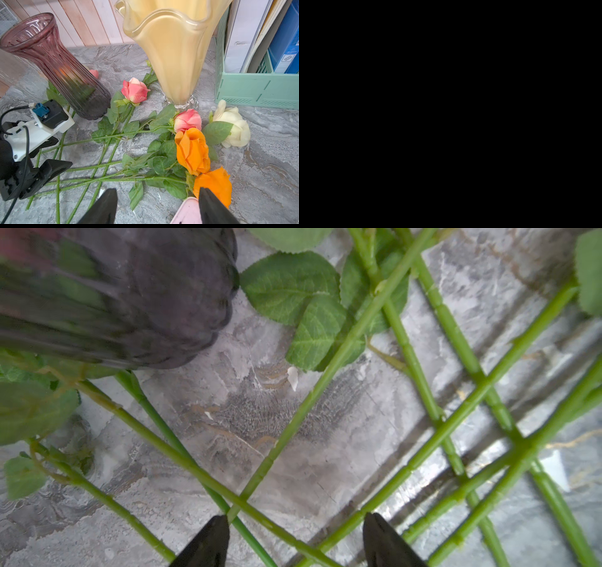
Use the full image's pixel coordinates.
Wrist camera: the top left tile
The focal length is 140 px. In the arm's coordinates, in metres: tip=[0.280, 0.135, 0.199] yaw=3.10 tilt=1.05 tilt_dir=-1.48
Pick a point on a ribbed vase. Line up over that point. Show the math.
Ribbed vase: at (56, 66)
Going straight down, the gripper lands at: (179, 204)
Error right in the image ≈ -0.211 m
Error up in the image ≈ 0.207 m
Image right, in the arm's axes = (cos(yaw), sin(yaw)) = (cos(3.10), sin(3.10)) = (-0.999, 0.042)
Image up, in the arm's axes = (-sin(yaw), cos(yaw)) = (-0.042, -0.999)
Move = error right · image right + error up · image up = -0.211 · (-0.999, 0.042) + 0.207 · (-0.042, -0.999) = (0.202, -0.216) m
Goal = tip + move = (0.280, 0.135) + (0.202, -0.216) = (0.482, -0.081) m
Length of the move = √(0.202² + (-0.216)²) = 0.296 m
Lined up before the move (within 0.02 m)? 0.296 ≥ 0.02, so no
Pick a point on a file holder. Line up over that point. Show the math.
File holder: at (287, 94)
Going straight down, the gripper lands at: (179, 204)
Error right in the image ≈ 0.225 m
Error up in the image ≈ 0.173 m
Image right, in the arm's axes = (cos(yaw), sin(yaw)) = (cos(3.10), sin(3.10)) = (-0.999, 0.042)
Image up, in the arm's axes = (-sin(yaw), cos(yaw)) = (-0.042, -0.999)
Move = error right · image right + error up · image up = 0.225 · (-0.999, 0.042) + 0.173 · (-0.042, -0.999) = (-0.232, -0.163) m
Goal = tip + move = (0.280, 0.135) + (-0.232, -0.163) = (0.048, -0.028) m
Length of the move = √((-0.232)² + (-0.163)²) = 0.284 m
Lined up before the move (within 0.02 m)? 0.284 ≥ 0.02, so no
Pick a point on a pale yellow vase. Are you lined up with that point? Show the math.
Pale yellow vase: at (174, 50)
Going straight down, the gripper lands at: (179, 204)
Error right in the image ≈ 0.018 m, ignoring height (the point only appears left of the landing spot because of the viewpoint)
Error up in the image ≈ 0.151 m
Image right, in the arm's axes = (cos(yaw), sin(yaw)) = (cos(3.10), sin(3.10)) = (-0.999, 0.042)
Image up, in the arm's axes = (-sin(yaw), cos(yaw)) = (-0.042, -0.999)
Move = error right · image right + error up · image up = 0.018 · (-0.999, 0.042) + 0.151 · (-0.042, -0.999) = (-0.024, -0.150) m
Goal = tip + move = (0.280, 0.135) + (-0.024, -0.150) = (0.256, -0.015) m
Length of the move = √((-0.024)² + (-0.150)²) = 0.152 m
Lined up (within 0.02 m)? 0.152 ≥ 0.02, so no
